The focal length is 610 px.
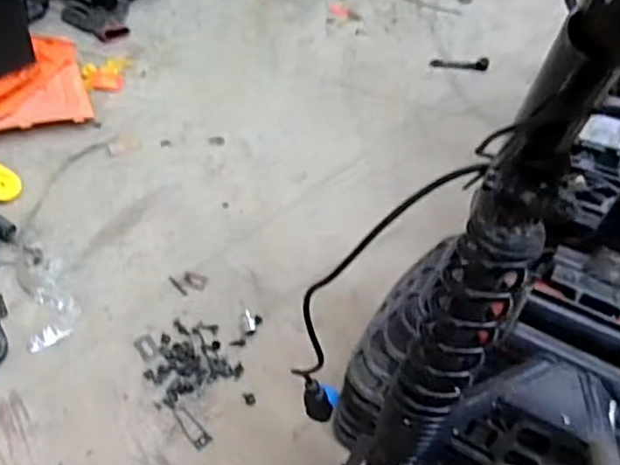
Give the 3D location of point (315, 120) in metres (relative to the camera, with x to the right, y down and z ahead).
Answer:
(0.003, -0.229, 1.314)

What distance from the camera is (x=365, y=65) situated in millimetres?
1464

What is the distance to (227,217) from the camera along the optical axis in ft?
3.575

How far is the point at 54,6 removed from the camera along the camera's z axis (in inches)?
60.14

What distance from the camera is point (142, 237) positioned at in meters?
1.030

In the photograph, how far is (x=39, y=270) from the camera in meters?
0.954

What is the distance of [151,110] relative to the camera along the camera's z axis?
1.264 metres

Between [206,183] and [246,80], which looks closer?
[206,183]

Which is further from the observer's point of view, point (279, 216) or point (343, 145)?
point (343, 145)

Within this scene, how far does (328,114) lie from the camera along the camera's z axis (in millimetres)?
1332

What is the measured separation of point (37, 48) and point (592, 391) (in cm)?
121.4

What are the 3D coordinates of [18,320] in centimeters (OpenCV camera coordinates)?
(-44.4, 13.3, 87.5)

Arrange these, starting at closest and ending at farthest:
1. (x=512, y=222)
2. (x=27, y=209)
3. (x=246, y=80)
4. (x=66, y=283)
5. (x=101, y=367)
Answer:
(x=512, y=222)
(x=101, y=367)
(x=66, y=283)
(x=27, y=209)
(x=246, y=80)

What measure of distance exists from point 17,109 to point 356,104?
699mm

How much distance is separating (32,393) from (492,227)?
69.8 cm

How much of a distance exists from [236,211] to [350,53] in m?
0.583

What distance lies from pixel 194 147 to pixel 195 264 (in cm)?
29.6

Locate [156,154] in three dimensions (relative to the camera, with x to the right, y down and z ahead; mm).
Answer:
(-299, -151, 1176)

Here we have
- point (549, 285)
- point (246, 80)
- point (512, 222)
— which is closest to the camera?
point (512, 222)

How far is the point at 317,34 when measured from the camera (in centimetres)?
154.4

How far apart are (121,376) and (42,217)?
1.184ft

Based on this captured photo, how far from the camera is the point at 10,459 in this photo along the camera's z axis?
0.740 meters

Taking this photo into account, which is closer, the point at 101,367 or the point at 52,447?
the point at 52,447
